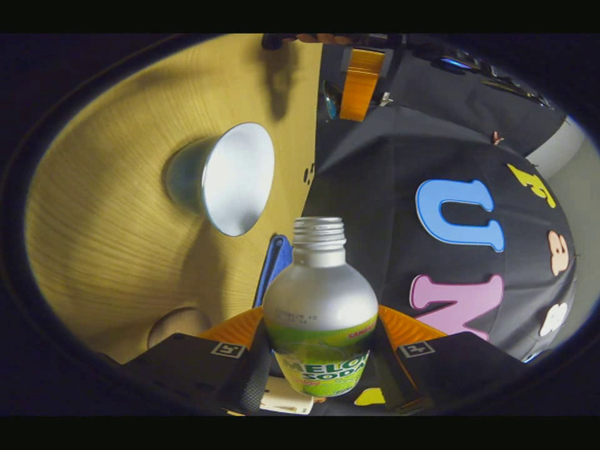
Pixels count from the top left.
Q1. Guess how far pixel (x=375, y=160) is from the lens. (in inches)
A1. Around 21.8 inches.

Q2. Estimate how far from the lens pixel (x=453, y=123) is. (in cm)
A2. Somewhere near 43.0 centimetres.

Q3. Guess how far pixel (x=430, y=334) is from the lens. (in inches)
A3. Maybe 2.8 inches.

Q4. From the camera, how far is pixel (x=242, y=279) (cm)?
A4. About 25.8 centimetres.

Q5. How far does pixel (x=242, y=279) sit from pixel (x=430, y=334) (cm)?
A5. approx 23.9 centimetres

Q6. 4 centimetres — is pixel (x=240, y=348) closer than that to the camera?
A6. nope

